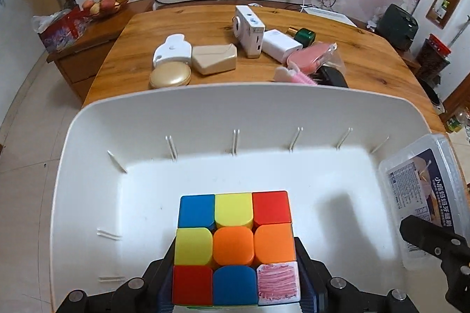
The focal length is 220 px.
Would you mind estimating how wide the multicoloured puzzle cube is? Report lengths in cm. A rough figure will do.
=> ~5 centimetres
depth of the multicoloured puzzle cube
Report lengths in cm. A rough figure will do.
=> ~9 centimetres
